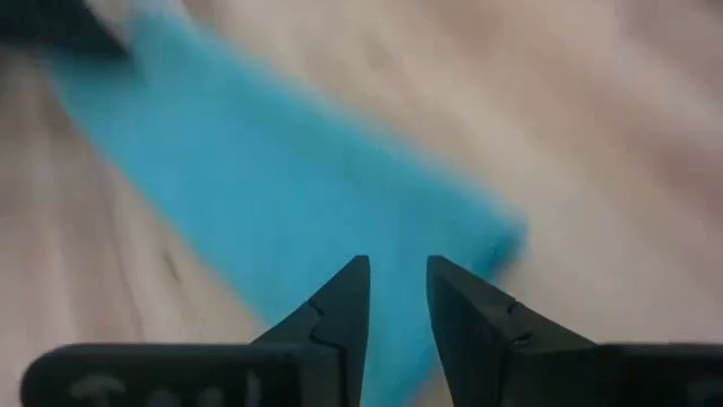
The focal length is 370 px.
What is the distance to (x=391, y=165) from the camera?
0.170 metres

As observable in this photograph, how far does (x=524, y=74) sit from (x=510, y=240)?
8.8cm

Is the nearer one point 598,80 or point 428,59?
point 598,80

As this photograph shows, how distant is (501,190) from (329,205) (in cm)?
7.7

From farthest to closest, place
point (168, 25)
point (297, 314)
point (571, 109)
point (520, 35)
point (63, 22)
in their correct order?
point (168, 25), point (63, 22), point (520, 35), point (571, 109), point (297, 314)

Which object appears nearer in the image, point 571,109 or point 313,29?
point 571,109

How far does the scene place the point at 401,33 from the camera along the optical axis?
0.690ft

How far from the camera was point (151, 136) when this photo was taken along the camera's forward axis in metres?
0.216

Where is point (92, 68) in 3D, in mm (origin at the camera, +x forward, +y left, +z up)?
(261, 195, 99)

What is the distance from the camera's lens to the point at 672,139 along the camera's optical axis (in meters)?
0.152

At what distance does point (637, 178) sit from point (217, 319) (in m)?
0.192

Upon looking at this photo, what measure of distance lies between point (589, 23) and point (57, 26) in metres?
0.300

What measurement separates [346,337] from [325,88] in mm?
171

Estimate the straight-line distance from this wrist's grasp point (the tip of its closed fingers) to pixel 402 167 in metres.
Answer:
0.070

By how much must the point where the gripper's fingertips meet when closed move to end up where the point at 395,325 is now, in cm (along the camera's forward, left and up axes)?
(3.6, -0.3, -2.9)

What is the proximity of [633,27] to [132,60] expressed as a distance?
0.988ft

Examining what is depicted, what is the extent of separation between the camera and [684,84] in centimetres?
16.1

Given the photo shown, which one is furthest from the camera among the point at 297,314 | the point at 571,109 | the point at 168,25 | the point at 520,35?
the point at 168,25

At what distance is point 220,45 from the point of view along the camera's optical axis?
24.2 cm

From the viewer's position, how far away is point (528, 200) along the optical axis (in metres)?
0.156

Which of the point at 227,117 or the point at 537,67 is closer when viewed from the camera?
the point at 537,67

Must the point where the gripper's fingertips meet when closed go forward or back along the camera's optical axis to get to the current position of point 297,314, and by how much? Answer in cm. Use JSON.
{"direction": "back", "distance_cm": 4.1}

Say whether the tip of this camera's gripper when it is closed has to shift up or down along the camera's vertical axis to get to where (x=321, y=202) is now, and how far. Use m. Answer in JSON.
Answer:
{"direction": "up", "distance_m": 0.020}

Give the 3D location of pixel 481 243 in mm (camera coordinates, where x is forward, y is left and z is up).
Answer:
(150, -49, -15)

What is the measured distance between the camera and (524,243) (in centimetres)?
15.0

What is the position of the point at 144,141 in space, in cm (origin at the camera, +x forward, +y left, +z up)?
(21.6, 13.0, 3.8)

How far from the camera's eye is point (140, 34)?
0.266m
